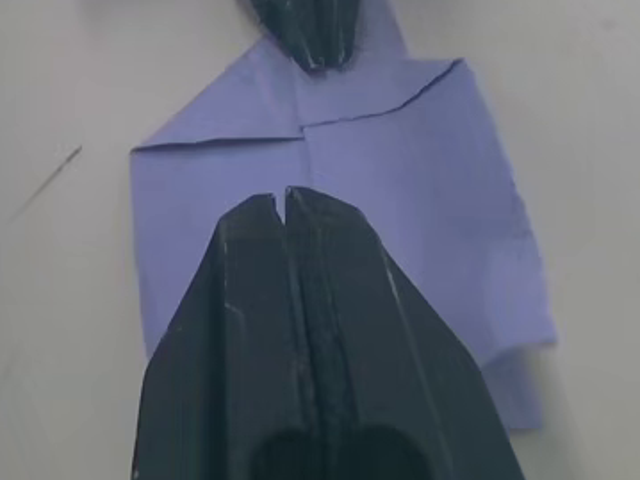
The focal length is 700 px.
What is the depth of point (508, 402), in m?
0.12
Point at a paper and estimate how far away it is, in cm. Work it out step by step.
Position in the image: (393, 134)
Endpoints: (160, 128), (522, 204)
Span in the image = √((522 − 160)² + (204 − 128)²) = 370 px
True span ≈ 8.1 cm
Distance = focal length × true span / span in the image = 700 × 8.1 / 370 = 15.3 cm
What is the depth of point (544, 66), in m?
0.17
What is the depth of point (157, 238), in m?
0.15
